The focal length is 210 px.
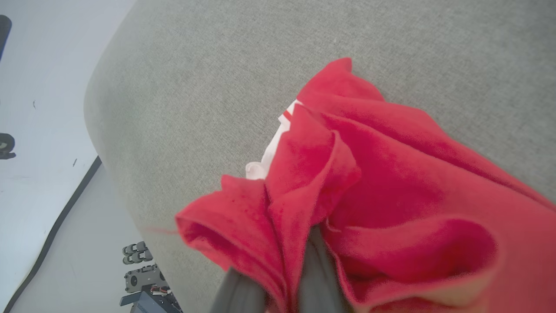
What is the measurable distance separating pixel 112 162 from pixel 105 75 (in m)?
0.155

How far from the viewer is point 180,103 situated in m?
0.235

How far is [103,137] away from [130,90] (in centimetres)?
8.8

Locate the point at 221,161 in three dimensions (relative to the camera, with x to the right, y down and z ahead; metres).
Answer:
(-0.052, 0.006, 0.196)

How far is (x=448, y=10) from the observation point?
0.485ft

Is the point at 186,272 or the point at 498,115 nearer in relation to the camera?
the point at 498,115

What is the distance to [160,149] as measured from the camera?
24.0 cm

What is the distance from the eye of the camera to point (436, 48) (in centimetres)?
14.4

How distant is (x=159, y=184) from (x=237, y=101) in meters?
0.130

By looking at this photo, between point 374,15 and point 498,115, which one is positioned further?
point 374,15

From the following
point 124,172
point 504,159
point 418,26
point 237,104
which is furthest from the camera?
point 124,172

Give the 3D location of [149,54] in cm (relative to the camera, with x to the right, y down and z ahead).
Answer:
(-17.3, -13.7, 28.4)

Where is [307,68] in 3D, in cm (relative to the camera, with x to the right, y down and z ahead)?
(2.5, -7.3, 17.8)

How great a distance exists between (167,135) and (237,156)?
104 mm

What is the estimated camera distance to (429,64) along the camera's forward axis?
0.142 m

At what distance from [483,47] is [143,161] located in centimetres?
32.9

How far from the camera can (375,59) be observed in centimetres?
15.7

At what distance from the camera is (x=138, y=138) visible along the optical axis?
0.264m

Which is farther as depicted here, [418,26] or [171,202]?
[171,202]

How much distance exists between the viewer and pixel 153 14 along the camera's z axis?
312 millimetres

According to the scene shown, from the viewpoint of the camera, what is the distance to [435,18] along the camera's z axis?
150 millimetres

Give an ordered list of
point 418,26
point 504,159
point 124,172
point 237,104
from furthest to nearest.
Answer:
point 124,172 > point 237,104 > point 418,26 > point 504,159

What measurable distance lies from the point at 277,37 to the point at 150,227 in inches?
9.52
